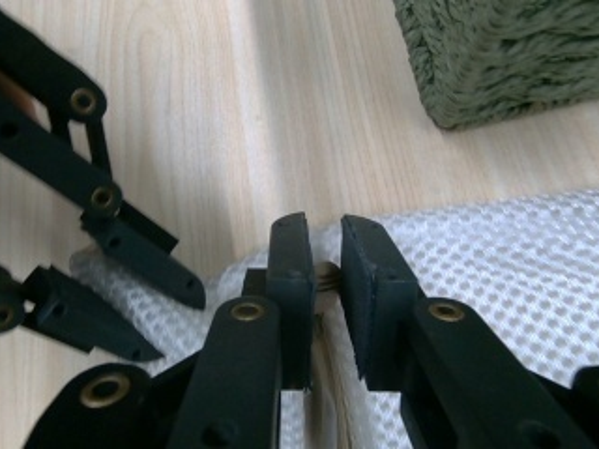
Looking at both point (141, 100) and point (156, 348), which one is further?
point (141, 100)

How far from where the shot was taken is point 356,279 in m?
0.08

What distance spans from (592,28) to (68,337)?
5.58 inches

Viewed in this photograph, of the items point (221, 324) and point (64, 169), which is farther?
point (64, 169)

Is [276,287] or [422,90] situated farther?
[422,90]

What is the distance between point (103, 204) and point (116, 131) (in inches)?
2.92

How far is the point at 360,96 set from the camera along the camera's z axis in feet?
0.49

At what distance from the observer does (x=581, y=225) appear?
0.394ft

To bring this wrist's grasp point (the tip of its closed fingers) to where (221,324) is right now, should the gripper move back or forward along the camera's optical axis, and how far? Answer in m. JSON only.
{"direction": "back", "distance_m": 0.052}

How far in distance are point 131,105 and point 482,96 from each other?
12.6cm

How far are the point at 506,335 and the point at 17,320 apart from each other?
0.12 metres

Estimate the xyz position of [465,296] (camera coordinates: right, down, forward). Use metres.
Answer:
(0.043, 0.019, 0.108)

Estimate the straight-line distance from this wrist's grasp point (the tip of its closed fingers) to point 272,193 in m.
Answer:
0.04

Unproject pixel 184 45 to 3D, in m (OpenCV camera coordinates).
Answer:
(-0.047, -0.072, 0.163)

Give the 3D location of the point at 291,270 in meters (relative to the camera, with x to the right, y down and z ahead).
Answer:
(-0.002, 0.008, 0.070)

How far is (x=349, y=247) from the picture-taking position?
86mm

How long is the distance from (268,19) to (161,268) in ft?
0.36

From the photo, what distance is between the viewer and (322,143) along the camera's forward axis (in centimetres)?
14.6

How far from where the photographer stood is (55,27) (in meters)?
0.17

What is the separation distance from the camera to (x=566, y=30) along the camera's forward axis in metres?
0.09

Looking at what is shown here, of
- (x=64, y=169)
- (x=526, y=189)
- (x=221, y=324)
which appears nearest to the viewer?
(x=221, y=324)

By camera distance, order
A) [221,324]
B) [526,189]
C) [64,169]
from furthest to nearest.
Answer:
1. [526,189]
2. [64,169]
3. [221,324]

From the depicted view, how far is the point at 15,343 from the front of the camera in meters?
0.14

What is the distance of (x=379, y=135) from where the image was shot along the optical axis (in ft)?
0.47

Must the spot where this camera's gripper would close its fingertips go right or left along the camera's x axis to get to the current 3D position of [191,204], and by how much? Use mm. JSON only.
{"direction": "left", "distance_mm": 45}

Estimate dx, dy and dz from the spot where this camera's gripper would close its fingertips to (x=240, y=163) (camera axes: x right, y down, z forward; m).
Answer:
(-0.028, -0.029, 0.035)

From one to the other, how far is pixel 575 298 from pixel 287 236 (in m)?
0.08
